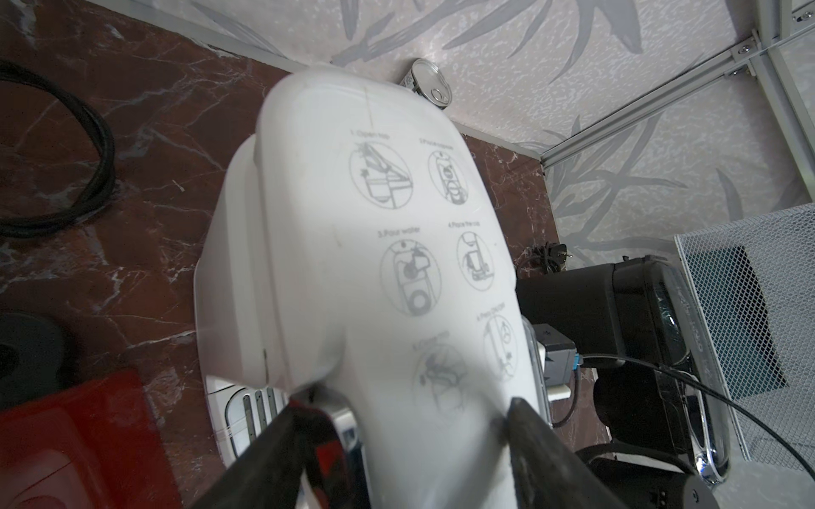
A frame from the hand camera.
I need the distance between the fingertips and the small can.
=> ~42.8 cm.
